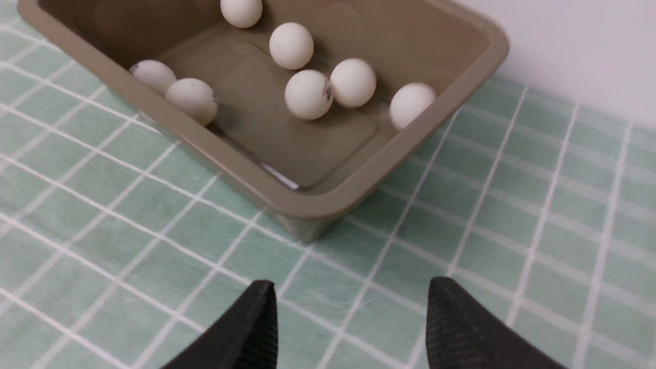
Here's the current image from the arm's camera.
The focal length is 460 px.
depth at the box near (306, 167) (centimeters): 39
required jaw opening for the ball near (308, 90) (centimeters): 4
camera range to the ball near (308, 90) (centimeters): 39
